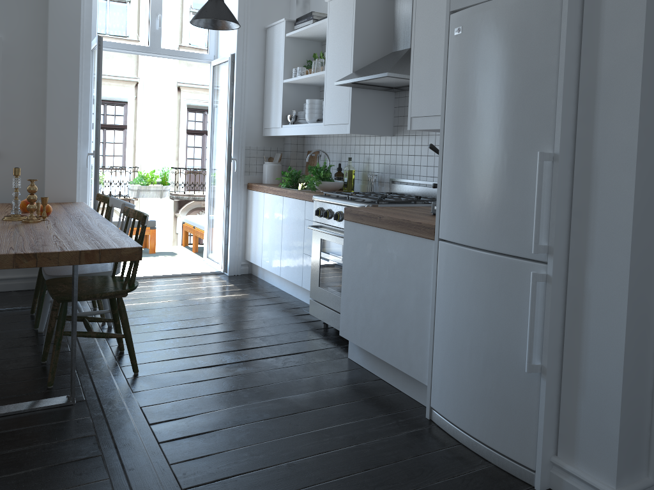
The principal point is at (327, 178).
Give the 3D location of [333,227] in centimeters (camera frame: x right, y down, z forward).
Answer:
(4, 32, 365)

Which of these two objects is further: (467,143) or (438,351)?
(438,351)

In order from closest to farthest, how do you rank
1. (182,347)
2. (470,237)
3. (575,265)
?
1. (575,265)
2. (470,237)
3. (182,347)

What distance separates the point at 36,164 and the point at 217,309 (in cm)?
188

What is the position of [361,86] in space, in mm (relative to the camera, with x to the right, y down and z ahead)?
(249, -656, 4025)

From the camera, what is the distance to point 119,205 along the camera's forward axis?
11.8 ft

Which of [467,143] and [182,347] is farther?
[182,347]

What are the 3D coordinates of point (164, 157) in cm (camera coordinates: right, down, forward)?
(-379, -48, 1310)

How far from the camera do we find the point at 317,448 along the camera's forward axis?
223 cm

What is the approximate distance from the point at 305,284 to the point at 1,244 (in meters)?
2.28

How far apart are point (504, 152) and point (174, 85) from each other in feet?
39.3

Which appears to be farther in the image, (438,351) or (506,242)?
(438,351)

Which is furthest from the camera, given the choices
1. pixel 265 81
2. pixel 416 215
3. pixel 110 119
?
pixel 110 119

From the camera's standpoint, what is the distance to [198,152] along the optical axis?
13.7 meters

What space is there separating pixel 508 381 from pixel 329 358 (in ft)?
4.39

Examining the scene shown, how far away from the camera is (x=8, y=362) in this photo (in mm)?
2974

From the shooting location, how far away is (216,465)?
2083mm

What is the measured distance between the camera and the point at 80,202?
4.42m

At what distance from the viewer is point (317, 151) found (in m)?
5.21

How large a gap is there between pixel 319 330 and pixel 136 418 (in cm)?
153

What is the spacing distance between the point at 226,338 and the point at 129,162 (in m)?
10.1

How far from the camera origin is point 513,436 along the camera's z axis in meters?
2.09

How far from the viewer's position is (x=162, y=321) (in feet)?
12.4
